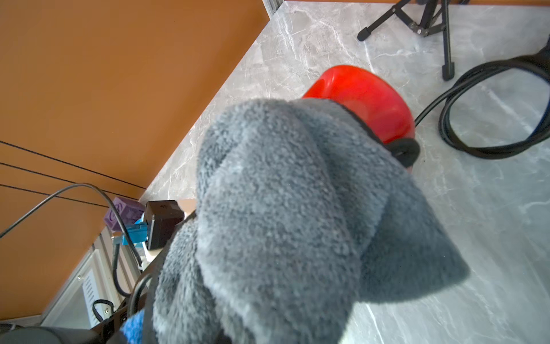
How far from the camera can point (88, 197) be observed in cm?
45.0

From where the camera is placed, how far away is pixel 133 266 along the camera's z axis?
1.354ft

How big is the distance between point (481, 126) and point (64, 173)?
0.720 metres

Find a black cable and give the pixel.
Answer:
(490, 119)

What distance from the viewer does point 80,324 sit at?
0.415 meters

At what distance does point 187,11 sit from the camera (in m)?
0.437

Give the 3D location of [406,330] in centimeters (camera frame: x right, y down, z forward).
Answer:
(15.0, 16.4, 21.0)

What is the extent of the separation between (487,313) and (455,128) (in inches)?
7.77

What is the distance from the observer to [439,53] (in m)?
0.300

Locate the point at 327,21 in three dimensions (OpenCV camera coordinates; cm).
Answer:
(13.1, -30.8, 43.1)

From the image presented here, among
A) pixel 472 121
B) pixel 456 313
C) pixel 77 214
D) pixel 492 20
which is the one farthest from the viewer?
pixel 77 214

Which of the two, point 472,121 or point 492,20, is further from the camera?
point 492,20

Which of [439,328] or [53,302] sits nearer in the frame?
[439,328]

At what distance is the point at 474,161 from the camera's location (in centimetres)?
23.6

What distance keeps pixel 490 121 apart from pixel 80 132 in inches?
26.91

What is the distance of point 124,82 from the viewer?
40.9 cm

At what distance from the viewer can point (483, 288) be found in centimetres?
19.7

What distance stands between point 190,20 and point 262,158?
54.0 centimetres
